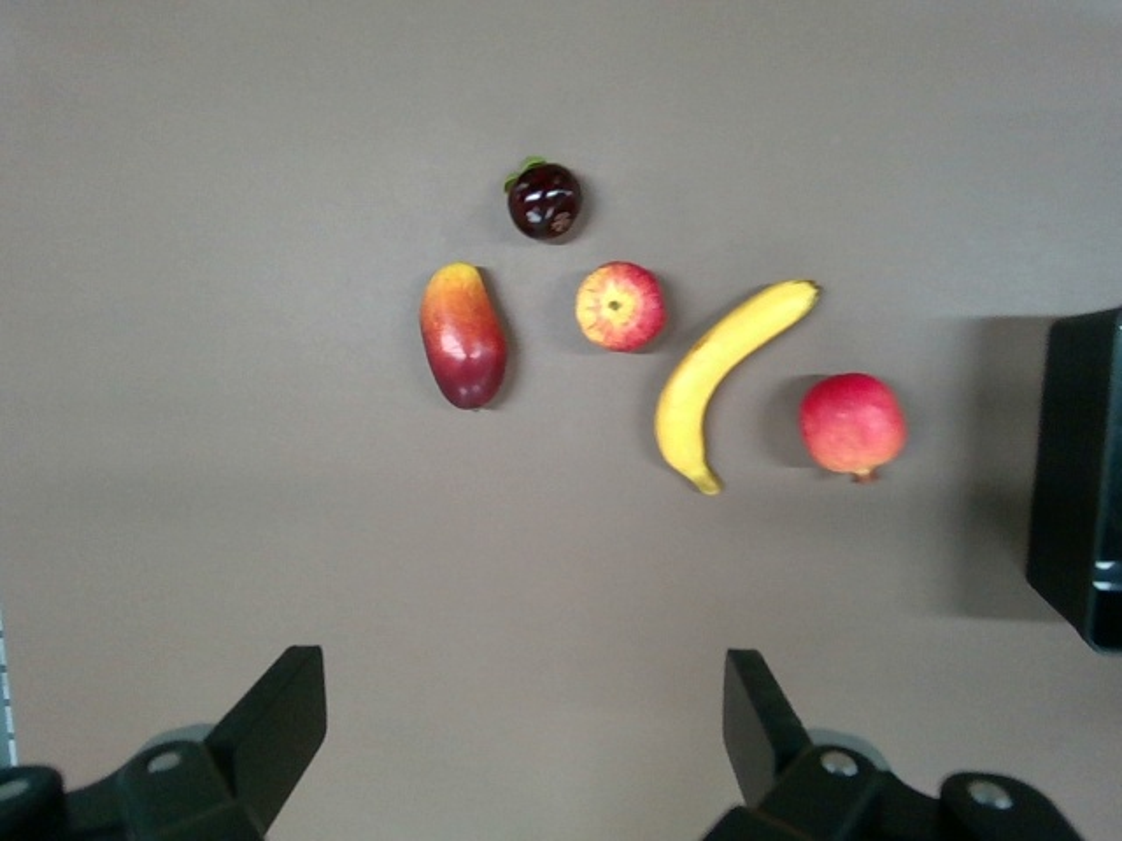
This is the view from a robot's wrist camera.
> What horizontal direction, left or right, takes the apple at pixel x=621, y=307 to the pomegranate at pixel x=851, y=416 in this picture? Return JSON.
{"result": "right"}
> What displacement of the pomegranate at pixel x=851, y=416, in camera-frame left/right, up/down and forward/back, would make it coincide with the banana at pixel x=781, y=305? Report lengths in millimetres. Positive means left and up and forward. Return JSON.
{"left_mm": 42, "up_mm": 87, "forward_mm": 31}
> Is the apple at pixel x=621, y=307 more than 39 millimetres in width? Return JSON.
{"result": true}
